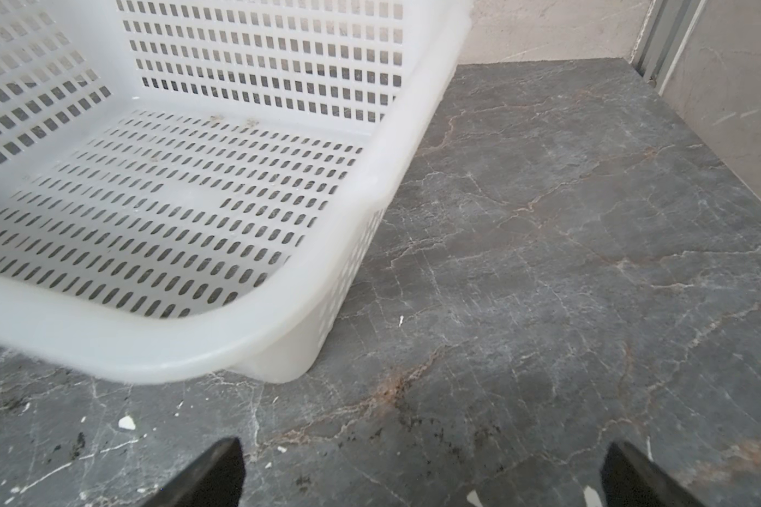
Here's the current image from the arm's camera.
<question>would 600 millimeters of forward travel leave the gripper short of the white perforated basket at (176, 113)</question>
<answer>No.</answer>
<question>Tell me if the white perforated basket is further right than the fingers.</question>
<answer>No.</answer>
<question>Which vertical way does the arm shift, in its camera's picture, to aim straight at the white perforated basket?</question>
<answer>Up.</answer>
